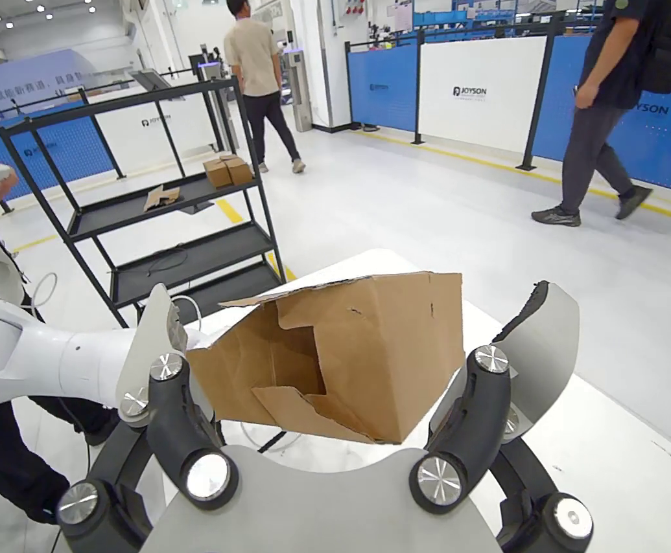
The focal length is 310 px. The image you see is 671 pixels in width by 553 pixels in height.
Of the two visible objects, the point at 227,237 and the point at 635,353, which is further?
the point at 227,237

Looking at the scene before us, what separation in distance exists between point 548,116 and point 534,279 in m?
1.710

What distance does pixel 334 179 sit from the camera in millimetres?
2976

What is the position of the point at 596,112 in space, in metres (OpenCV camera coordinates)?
(1.254, -0.785, 1.405)

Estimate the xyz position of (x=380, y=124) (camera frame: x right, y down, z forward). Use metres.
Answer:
(0.508, -1.935, 3.945)

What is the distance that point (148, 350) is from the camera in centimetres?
9.7

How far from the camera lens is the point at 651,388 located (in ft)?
3.493

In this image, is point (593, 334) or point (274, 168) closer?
point (593, 334)

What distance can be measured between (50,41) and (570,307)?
6722 millimetres

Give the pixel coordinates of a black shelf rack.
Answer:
(169, 212)

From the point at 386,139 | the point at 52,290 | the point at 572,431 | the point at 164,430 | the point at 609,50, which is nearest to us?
the point at 164,430

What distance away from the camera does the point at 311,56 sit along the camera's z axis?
3861mm

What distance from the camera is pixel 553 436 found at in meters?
0.407

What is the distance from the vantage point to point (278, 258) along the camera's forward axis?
1.619m

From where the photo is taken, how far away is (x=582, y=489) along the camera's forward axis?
0.354 metres

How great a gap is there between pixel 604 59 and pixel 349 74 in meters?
3.395

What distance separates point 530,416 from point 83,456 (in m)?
1.577

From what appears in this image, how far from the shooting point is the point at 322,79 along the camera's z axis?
3.910m
